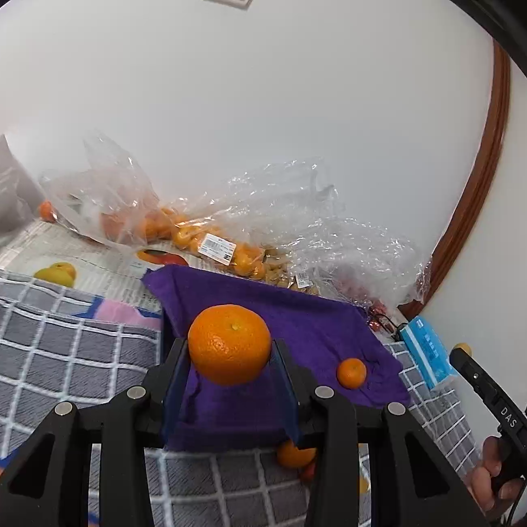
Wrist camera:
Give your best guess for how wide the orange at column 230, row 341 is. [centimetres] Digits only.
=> 3.8
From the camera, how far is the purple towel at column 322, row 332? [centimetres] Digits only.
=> 35.9
